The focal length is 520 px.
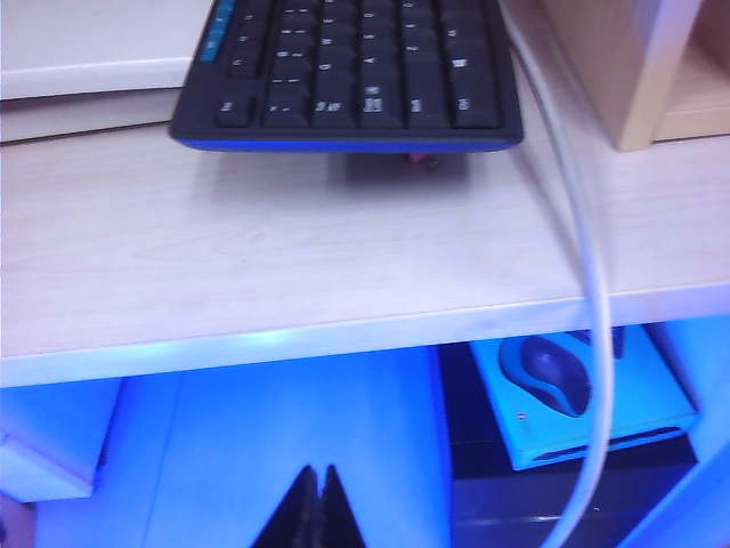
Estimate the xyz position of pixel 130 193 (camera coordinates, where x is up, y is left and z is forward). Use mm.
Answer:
(44, 134, 291)

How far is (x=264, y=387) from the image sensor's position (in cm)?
101.8

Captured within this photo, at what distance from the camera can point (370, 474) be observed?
0.885 m

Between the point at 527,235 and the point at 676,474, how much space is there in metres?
0.341

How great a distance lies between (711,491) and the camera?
1.422 ft

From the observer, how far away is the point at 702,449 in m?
0.438

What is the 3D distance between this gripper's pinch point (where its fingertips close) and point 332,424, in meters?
0.894

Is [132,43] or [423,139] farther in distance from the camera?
[132,43]

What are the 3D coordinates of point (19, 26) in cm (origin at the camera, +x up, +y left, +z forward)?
(14.8, 21.3, 31.2)

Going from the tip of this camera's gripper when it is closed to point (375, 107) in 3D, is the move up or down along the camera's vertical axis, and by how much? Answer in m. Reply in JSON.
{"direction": "up", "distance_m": 0.104}

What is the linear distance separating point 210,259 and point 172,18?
0.148 meters

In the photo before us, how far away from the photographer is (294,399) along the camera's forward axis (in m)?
0.997

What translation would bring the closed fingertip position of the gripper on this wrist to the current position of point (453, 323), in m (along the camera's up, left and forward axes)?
(0.015, -0.044, 0.126)

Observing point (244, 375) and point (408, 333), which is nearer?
point (408, 333)

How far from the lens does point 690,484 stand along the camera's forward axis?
0.458m

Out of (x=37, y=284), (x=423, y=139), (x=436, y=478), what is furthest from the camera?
(x=436, y=478)

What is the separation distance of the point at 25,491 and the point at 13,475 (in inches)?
2.52

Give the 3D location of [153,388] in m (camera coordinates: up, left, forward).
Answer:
(-0.232, 0.435, 1.038)

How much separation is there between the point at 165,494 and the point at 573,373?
748 mm

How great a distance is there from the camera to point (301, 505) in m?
0.083

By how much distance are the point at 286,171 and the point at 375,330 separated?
11.4cm

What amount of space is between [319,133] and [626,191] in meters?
0.150

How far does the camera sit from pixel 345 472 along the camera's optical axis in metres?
0.894

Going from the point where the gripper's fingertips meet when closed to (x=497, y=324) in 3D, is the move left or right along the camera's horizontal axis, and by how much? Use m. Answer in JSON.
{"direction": "right", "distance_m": 0.064}

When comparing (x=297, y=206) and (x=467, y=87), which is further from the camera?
(x=297, y=206)

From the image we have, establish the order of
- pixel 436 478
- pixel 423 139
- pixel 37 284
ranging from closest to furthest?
pixel 423 139 → pixel 37 284 → pixel 436 478

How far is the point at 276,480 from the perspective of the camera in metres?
0.900
